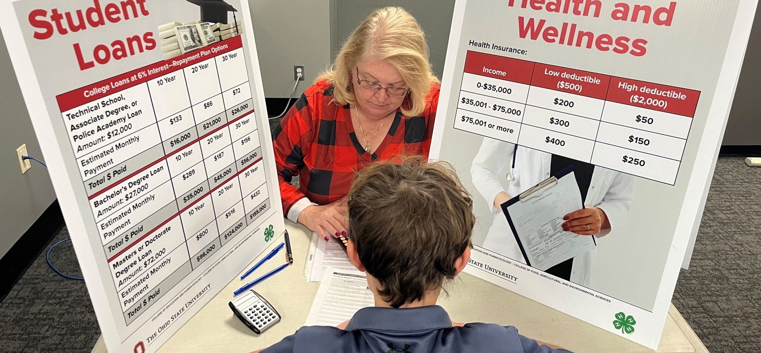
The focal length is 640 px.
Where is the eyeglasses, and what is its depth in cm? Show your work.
Position in the image: (379, 87)
Opposite edges: (357, 81), (406, 94)
Size in the image = √((406 − 357)² + (94 − 81)²) = 51 px
True size ≈ 12.7 cm
Distance = focal length × true size / size in the image = 640 × 12.7 / 51 = 159.4 cm
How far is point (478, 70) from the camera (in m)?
1.279
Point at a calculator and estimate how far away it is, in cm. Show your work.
Position in the image: (254, 311)
Opposite edges: (235, 299), (274, 324)
Size in the image = √((274 − 235)² + (324 − 299)²) = 46 px
True size ≈ 8.9 cm
Distance = focal length × true size / size in the image = 640 × 8.9 / 46 = 123.8 cm
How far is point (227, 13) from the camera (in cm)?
120.4
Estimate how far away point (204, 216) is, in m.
1.226
